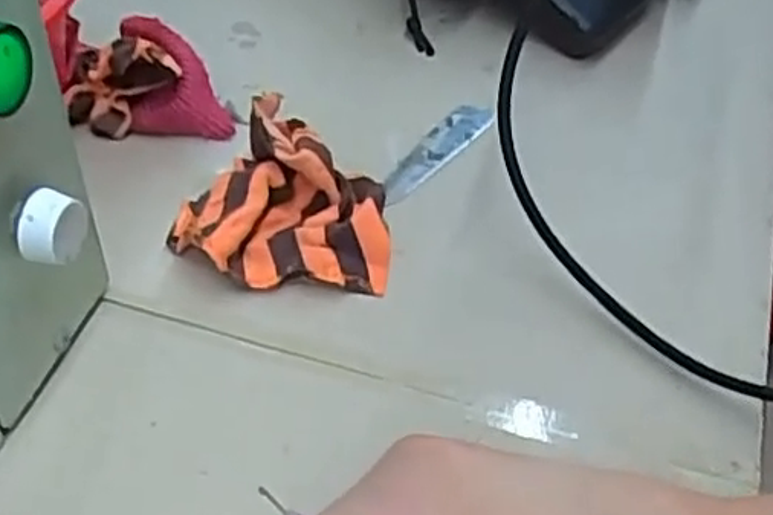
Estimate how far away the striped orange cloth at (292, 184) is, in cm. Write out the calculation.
Edge pixels: (166, 238), (391, 238)
True span ≈ 10.3 cm
Span in pixels = 391 - 166 = 225 px
Focal length ≈ 960 px
Depth = focal length · true span / span in pixels = 960 · 10.3 / 225 = 43.9 cm
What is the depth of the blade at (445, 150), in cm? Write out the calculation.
Edge pixels: (384, 198), (489, 109)
True span ≈ 7.0 cm
Span in pixels = √((489 - 384)² + (198 - 109)²) = 138 px
Depth = focal length · true span / span in pixels = 960 · 7.0 / 138 = 48.7 cm
